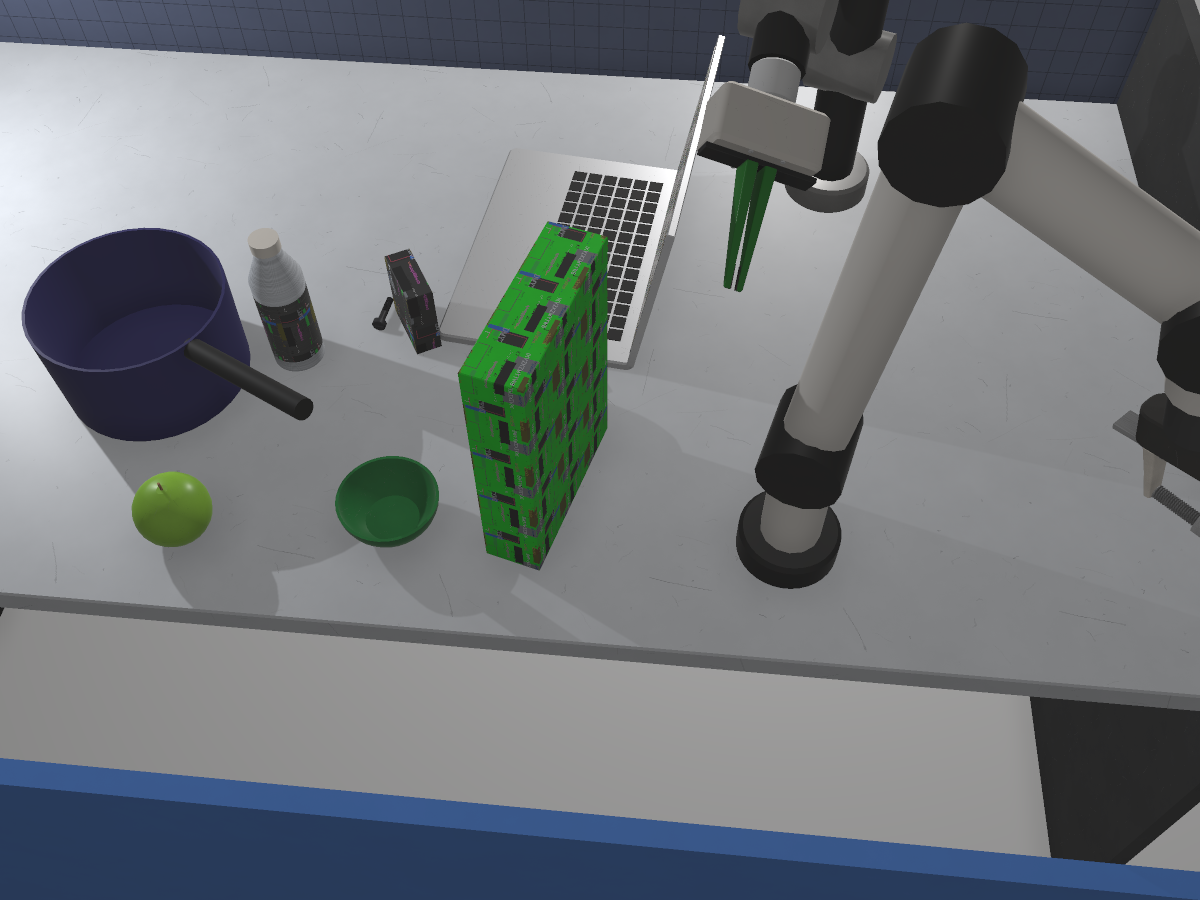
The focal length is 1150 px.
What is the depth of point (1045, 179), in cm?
67.9
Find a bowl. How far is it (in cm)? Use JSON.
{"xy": [387, 501], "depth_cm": 114.8}
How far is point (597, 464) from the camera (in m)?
1.179
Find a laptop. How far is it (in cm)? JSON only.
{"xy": [585, 205], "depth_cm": 139.0}
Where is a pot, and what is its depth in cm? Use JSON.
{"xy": [141, 321], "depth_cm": 129.3}
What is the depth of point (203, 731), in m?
1.664
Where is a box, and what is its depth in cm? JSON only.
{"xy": [413, 301], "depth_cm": 120.4}
